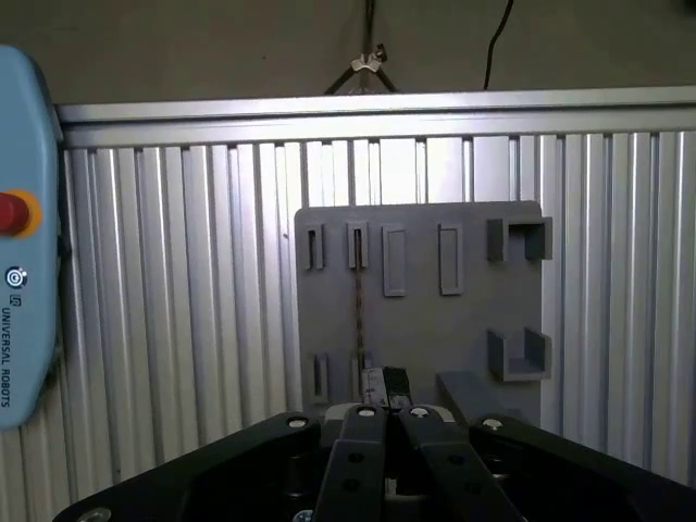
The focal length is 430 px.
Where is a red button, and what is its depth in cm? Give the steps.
Pixel: (13, 207)
Opposite edges: (14, 196), (14, 234)
Apparent size = 234 - 196 = 38 px
True size ≈ 2.9 cm
Depth = focal length × true size / apparent size = 430 × 2.9 / 38 = 32.8 cm
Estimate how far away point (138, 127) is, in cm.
35.9
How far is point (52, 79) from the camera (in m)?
1.11
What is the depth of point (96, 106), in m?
0.36
